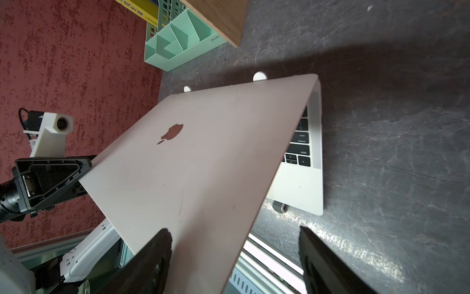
Report the depth value at the apple logo at column 173, row 131. Give it in centimetres. Number only. -> 22.7
So if I just push forward from here, do I pass within 4 centimeters of the apple logo at column 173, row 131? -> no
